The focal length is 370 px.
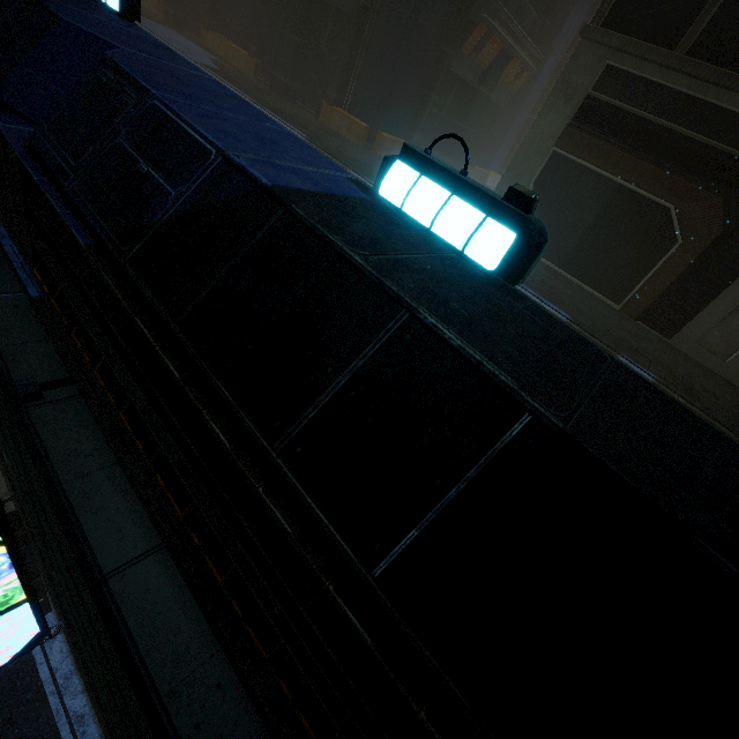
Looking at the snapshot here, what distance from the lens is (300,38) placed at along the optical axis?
1764 cm

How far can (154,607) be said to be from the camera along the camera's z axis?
88.4 inches

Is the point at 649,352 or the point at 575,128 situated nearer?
the point at 649,352

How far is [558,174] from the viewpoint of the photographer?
1302 centimetres

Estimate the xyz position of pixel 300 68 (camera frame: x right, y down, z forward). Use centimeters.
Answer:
(-343, -1502, 1845)

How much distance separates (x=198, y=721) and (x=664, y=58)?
1665cm

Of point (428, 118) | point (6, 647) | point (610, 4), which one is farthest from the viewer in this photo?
point (428, 118)

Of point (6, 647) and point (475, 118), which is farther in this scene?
point (475, 118)

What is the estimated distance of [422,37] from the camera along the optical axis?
51.2 ft

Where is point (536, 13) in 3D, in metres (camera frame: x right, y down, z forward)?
(8.63, -18.42, 19.11)

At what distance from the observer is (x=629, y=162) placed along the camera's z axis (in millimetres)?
11672

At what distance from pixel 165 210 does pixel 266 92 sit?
68.8 ft

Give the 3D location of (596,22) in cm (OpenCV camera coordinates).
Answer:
(699, -1069, 1138)

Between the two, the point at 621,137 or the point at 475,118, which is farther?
the point at 475,118

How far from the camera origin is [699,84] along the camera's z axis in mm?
10328

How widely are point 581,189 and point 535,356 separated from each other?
14113 mm

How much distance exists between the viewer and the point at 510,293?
2354 mm

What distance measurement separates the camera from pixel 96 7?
4453 millimetres

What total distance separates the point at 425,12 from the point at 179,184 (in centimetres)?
1869

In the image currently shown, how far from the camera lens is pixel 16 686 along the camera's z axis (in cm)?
948

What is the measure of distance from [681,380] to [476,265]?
1016 cm

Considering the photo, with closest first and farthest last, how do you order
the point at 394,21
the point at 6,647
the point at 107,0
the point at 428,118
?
the point at 107,0, the point at 6,647, the point at 394,21, the point at 428,118

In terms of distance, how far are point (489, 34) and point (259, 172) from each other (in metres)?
20.8
